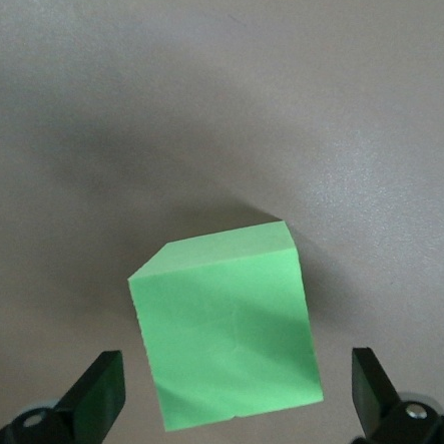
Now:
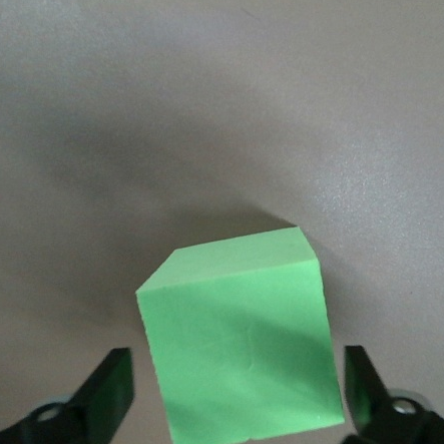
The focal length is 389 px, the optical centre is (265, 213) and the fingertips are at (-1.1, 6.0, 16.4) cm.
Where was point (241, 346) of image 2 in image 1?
[226, 329]
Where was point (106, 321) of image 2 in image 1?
[102, 311]
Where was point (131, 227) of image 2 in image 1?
[126, 221]
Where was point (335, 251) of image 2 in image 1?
[318, 243]
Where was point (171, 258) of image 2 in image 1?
[163, 250]
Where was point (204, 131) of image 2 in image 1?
[194, 131]
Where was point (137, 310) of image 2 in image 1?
[130, 296]
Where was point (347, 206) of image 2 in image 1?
[329, 201]
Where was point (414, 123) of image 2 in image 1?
[392, 122]
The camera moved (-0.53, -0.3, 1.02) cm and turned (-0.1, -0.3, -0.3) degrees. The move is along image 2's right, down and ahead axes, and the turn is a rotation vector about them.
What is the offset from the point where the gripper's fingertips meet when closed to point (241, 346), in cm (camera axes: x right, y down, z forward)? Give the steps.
Same point in image 1: (226, 329)
Lens distortion: small
Without the rotation = (226, 329) rotated by (0.1, 0.3, 0.3) degrees = (227, 328)
Shift in y = 328 - 346 = -18 px
Pixels from centre = 328 - 213 = 115 px
Depth = (focal length · move down - pixels from centre · move ahead) / shift = (389 · (-0.3) - 115 · 1.02) / (-18) = (-116.7 - 117.3) / (-18) = -234 / (-18) = 13.0 cm
Right of the camera = (x - centre x) · depth / focal length = (241 - 265) · 13.0 / 389 = -0.8 cm
Down from the camera = (y - centre y) · depth / focal length = (346 - 213) · 13.0 / 389 = 4.4 cm
From the fingertips = (right, down, depth) - fingertips = (-0.8, 4.4, 13.0) - (-1.1, 6.0, 16.4) = (0.3, -1.6, -3.4) cm
If I closed now, would that point be between the fingertips? no
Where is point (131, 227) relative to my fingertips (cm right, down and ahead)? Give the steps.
Same point in image 1: (126, 221)
Lens distortion: small
Without the rotation = (126, 221) rotated by (0.1, 0.3, 0.3) degrees = (128, 220)
Shift in y = 220 - 227 = -7 px, too small to triangulate
Estimated depth ≈ 18.6 cm
Right of the camera = (x - centre x) · depth / focal length = (131 - 265) · 18.6 / 389 = -6.4 cm
Down from the camera = (y - centre y) · depth / focal length = (227 - 213) · 18.6 / 389 = 0.7 cm
From the fingertips = (right, down, depth) - fingertips = (-6.4, 0.7, 18.6) - (-1.1, 6.0, 16.4) = (-5.3, -5.3, 2.2) cm
If I closed now, would that point be between the fingertips? no
